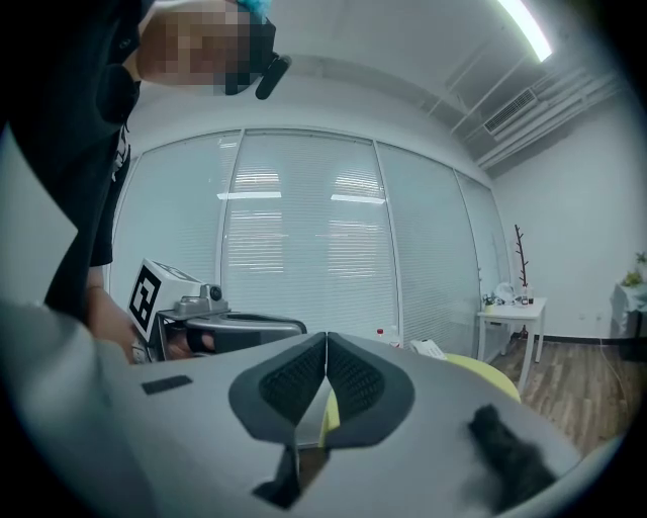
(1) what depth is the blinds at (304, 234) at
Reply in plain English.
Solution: The camera is 35.9 inches from the blinds at (304, 234).
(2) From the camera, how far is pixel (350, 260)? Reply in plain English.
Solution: Its depth is about 37.2 inches.
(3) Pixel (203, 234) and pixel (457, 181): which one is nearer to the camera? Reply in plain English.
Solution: That would be pixel (203, 234).
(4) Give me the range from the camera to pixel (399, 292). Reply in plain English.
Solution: The camera is 37.8 inches from pixel (399, 292).
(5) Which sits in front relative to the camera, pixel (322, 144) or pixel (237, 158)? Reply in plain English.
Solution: Pixel (237, 158) is nearer.
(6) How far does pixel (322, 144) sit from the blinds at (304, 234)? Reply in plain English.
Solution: About 30.5 inches, straight-line.
